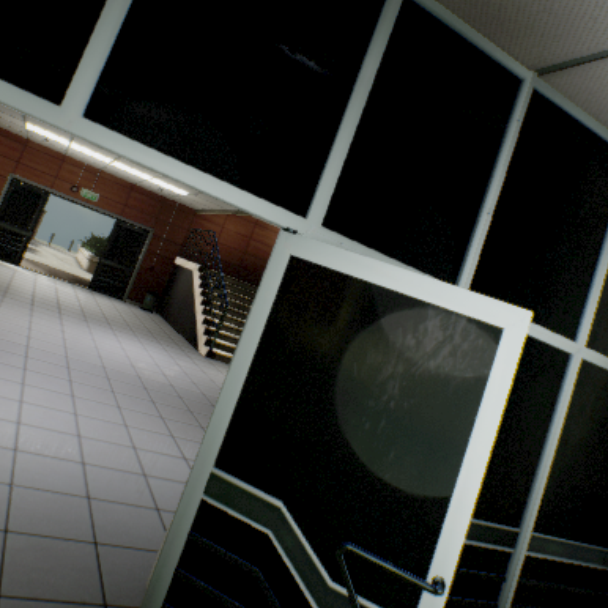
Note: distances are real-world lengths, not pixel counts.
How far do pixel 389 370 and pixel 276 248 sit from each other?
672mm

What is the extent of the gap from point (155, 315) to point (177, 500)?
10.5m

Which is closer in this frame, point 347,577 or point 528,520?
point 347,577

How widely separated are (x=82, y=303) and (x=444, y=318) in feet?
35.3

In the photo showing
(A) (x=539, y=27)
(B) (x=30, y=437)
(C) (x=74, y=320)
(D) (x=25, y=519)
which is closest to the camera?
(A) (x=539, y=27)

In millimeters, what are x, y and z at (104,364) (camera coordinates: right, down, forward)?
(-2764, 787, 6912)

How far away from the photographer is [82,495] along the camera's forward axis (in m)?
3.51

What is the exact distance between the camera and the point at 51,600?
2.52m

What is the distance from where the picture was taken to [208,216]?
1518 centimetres

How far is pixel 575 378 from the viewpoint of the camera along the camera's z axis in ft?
10.6

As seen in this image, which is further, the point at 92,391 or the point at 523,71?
the point at 92,391

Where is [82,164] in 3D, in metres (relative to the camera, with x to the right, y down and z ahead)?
(-6.22, -3.93, 13.17)

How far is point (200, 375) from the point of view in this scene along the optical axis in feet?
28.5

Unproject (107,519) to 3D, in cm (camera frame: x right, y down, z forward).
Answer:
(-127, 134, 337)

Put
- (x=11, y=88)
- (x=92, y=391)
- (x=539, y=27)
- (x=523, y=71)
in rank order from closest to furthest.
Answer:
(x=11, y=88)
(x=539, y=27)
(x=523, y=71)
(x=92, y=391)

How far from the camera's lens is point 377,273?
2.08 metres

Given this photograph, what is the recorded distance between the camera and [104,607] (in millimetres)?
2639

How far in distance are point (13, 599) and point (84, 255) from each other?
2848 centimetres

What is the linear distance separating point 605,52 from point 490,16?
22.0 inches

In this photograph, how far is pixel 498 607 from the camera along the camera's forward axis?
315 cm

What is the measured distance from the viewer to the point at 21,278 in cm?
1130

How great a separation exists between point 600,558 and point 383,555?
2233 mm
